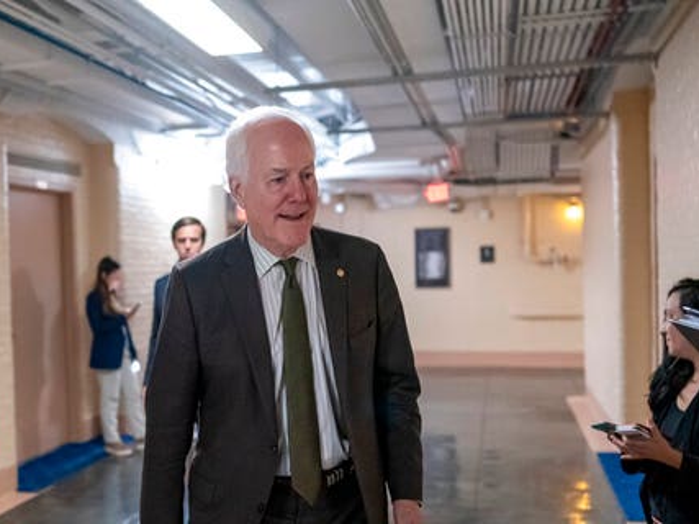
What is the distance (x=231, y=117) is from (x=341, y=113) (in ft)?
4.53

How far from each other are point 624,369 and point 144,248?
4421 mm

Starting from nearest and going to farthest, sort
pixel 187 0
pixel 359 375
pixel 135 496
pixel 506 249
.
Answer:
1. pixel 359 375
2. pixel 187 0
3. pixel 135 496
4. pixel 506 249

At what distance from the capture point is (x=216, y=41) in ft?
11.9

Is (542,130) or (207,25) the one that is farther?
(542,130)

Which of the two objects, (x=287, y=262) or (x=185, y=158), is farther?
(x=185, y=158)

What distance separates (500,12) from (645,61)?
4.23ft

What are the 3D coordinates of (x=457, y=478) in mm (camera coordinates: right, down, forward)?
(790, 1584, 4954)

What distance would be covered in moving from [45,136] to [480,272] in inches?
291

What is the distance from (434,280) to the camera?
11.2 meters

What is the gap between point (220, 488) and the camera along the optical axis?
5.11 ft

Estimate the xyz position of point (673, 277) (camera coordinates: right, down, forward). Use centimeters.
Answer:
(189, 9, 394)

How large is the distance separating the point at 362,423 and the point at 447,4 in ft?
8.33

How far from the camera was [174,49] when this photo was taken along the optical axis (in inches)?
157

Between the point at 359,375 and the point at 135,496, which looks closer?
the point at 359,375

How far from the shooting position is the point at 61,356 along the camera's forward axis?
19.3 ft

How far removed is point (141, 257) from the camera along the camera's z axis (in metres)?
6.48

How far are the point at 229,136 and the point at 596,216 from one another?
5.89m

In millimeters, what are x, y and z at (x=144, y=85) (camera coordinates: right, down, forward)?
(-1428, -1229, 4744)

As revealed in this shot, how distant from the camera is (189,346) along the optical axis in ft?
5.21

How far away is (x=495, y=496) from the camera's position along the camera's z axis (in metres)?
4.57

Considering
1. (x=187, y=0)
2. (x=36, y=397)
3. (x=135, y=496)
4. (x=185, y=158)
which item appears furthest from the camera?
(x=185, y=158)

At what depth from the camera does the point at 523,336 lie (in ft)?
35.9
